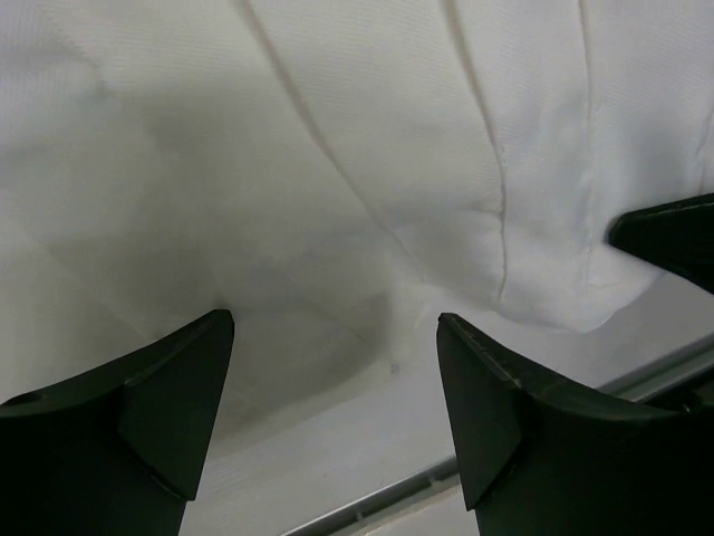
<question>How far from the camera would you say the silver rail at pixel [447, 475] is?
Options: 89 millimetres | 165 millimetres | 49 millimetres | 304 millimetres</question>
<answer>304 millimetres</answer>
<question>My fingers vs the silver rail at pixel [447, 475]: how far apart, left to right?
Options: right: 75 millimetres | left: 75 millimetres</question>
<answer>right: 75 millimetres</answer>
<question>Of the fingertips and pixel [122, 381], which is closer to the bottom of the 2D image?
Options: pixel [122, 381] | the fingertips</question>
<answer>pixel [122, 381]</answer>
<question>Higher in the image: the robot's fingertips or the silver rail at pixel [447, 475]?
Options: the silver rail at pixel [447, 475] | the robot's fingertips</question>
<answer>the robot's fingertips</answer>
